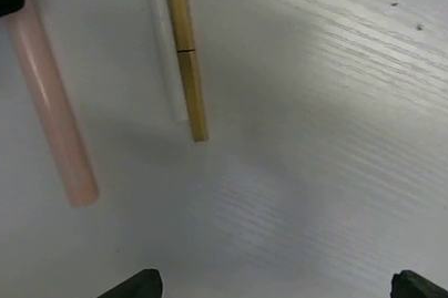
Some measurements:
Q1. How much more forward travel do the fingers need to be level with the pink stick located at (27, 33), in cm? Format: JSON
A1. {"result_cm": 10.0}

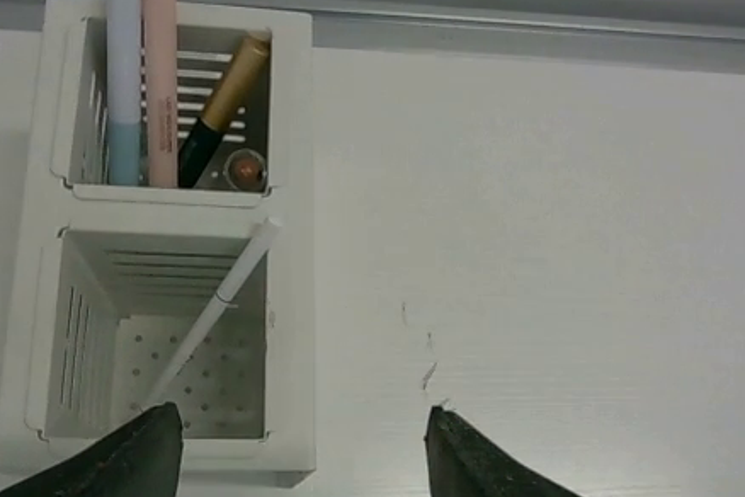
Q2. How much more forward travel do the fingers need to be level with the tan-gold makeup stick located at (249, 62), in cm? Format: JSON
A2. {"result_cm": 18.1}

